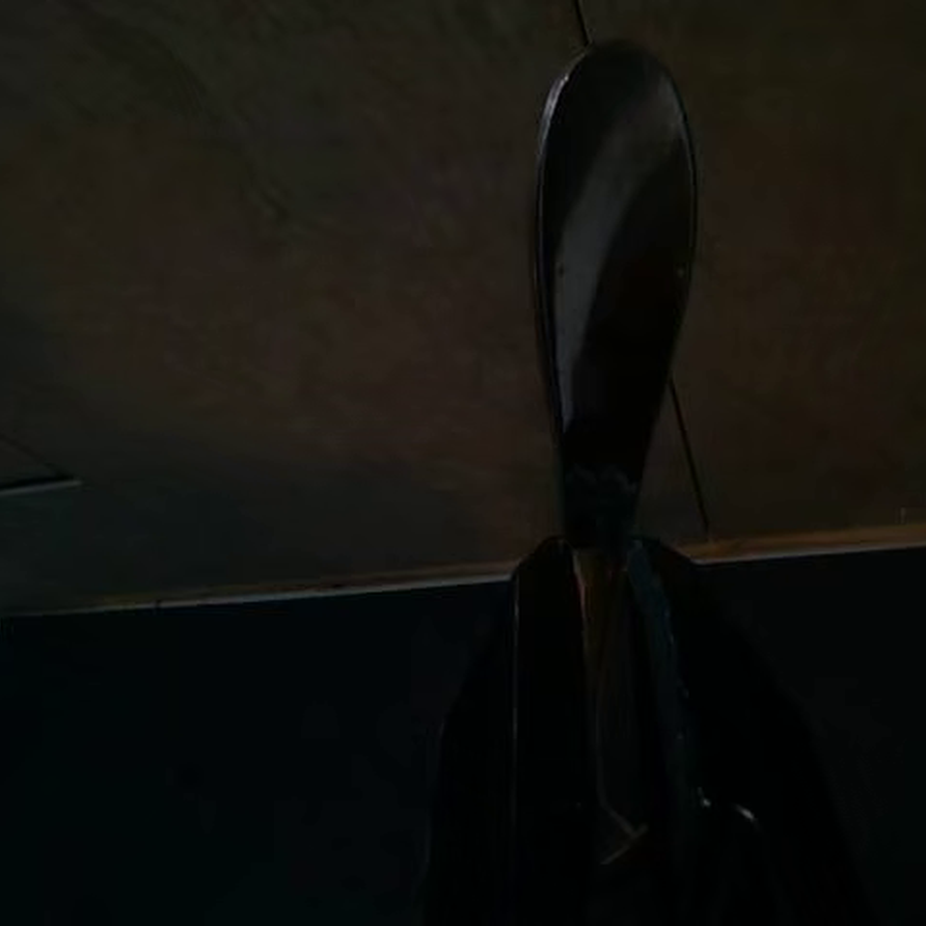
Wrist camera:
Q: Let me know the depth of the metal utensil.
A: 0.100 m
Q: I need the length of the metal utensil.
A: 0.065 m
